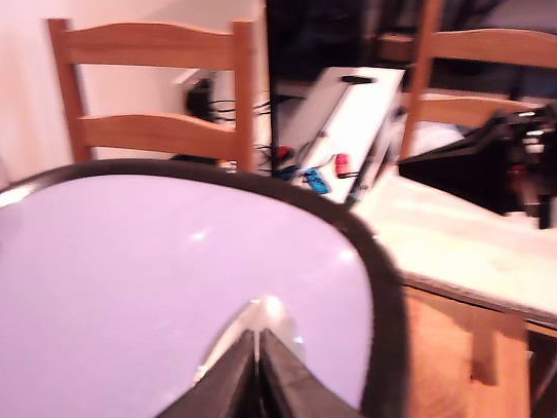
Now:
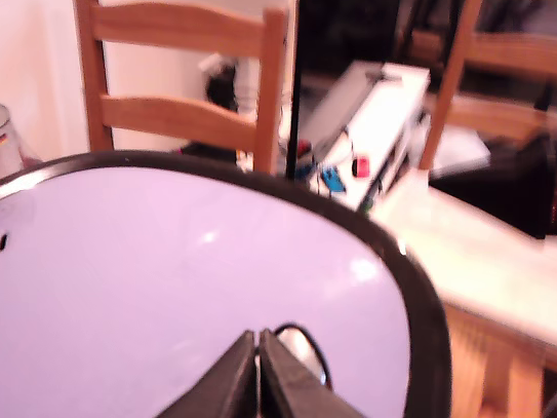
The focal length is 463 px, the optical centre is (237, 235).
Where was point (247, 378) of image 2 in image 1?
on the gripper
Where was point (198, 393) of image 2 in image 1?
on the gripper
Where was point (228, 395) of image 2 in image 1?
on the gripper
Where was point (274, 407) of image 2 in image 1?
on the gripper
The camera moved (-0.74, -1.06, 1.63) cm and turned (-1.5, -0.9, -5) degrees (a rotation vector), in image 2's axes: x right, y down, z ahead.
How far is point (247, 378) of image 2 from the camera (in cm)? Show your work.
Match in image 1: it moves with the camera, so can't triangulate
Depth by eye ≈ 10.6 cm
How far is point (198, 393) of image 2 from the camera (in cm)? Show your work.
Match in image 1: it moves with the camera, so can't triangulate
Depth by eye ≈ 9.4 cm
